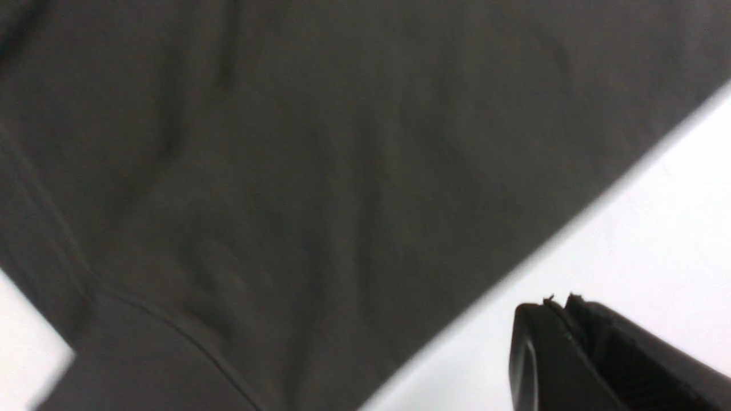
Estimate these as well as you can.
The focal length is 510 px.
In the real scene, the large brownish-black cotton long-sleeved shirt near (285, 171) and the smooth white counter near (657, 199) are separated by 0.183 m, point to point.
The z-distance from the camera to the smooth white counter near (657, 199) is 0.258 m.
The real-world distance between point (157, 78) and point (70, 55) is approximately 0.035 m.
As far as I can tell, the large brownish-black cotton long-sleeved shirt near (285, 171) is 0.229 m from the camera.
The distance separating point (373, 252) and point (170, 160) is roughly 0.097 m.
Point (581, 31) has a depth from the camera of 0.255 m.
